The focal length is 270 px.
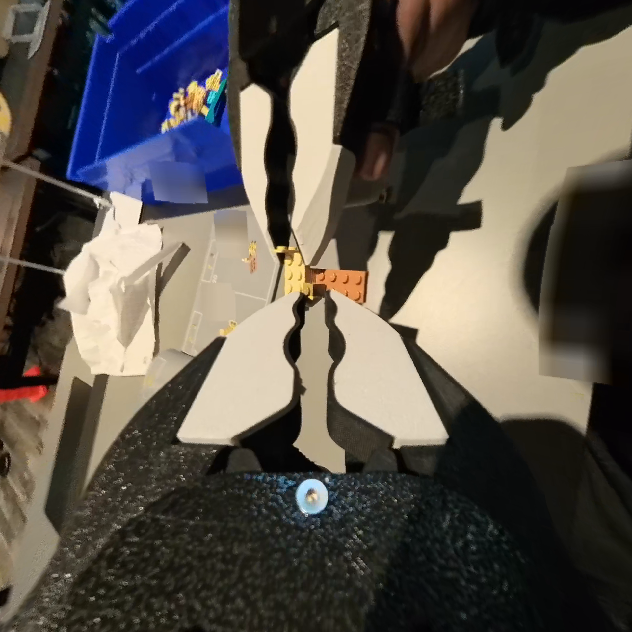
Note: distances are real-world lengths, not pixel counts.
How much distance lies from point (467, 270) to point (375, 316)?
13.4 cm

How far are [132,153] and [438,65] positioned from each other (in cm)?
29.6

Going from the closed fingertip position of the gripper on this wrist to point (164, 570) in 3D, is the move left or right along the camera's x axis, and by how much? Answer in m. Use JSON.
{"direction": "left", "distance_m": 0.023}

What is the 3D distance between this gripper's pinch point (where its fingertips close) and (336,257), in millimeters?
123

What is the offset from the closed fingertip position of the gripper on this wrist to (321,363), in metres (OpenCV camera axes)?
(0.005, 0.055, 0.107)

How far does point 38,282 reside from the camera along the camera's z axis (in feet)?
4.894

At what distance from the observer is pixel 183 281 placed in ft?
1.219

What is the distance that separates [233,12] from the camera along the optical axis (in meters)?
0.134

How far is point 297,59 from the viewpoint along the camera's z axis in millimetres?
130

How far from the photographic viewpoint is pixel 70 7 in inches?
50.00

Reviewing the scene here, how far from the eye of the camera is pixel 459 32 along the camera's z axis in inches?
5.86

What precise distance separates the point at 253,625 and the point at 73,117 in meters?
2.166

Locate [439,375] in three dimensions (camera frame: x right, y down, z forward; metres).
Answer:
(0.037, 0.018, 0.080)

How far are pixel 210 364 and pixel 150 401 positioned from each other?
1.8 cm

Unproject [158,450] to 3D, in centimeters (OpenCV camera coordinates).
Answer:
(-3.6, 3.0, 6.0)

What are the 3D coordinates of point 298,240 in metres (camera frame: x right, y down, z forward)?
(-0.009, -0.038, 0.134)

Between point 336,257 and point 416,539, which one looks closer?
point 416,539

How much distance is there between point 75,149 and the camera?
0.360 meters

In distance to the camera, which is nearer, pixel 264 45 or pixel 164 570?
pixel 164 570

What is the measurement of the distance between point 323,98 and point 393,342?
105mm

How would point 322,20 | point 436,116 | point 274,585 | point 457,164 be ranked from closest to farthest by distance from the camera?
point 274,585, point 322,20, point 436,116, point 457,164

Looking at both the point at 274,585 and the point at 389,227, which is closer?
the point at 274,585

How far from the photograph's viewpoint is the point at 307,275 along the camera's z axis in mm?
147

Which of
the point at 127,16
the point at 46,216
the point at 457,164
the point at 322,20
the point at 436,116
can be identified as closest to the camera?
the point at 322,20

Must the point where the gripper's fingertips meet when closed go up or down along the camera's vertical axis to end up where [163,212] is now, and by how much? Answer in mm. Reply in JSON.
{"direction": "up", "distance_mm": 154}

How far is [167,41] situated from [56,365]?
3112 millimetres

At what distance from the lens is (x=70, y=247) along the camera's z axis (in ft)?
7.861
